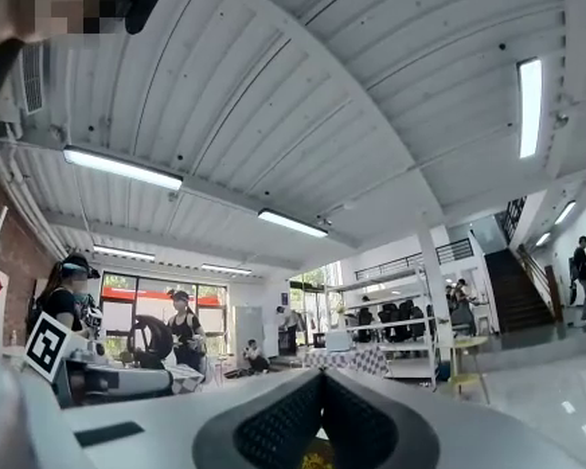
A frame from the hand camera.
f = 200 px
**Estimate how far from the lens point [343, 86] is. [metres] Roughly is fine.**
1.5 metres

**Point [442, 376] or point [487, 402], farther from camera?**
Point [442, 376]

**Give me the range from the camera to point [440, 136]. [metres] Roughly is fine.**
1.8 metres

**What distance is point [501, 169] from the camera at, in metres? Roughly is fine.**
1.9 metres

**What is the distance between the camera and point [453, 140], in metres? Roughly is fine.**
1.8 metres

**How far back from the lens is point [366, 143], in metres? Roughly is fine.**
2.0 metres

